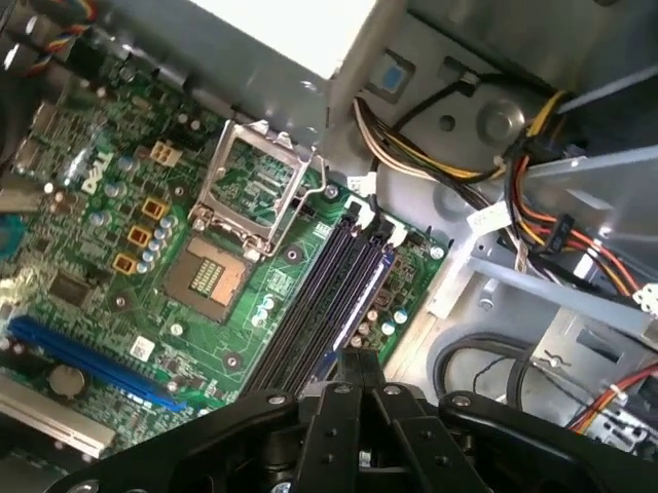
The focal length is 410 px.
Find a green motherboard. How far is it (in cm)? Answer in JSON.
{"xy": [113, 247], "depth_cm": 23.7}
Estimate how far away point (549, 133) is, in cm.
19.9
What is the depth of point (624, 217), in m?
0.181
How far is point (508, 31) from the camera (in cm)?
20.4
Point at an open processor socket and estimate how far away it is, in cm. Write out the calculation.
Location: (205, 274)
Edges: (175, 262), (238, 295)
Apparent size = sqrt((238 - 175)**2 + (295 - 262)**2) = 71 px
True size ~ 4.2 cm
Distance = focal length * true size / apparent size = 410 * 4.2 / 71 = 24.3 cm
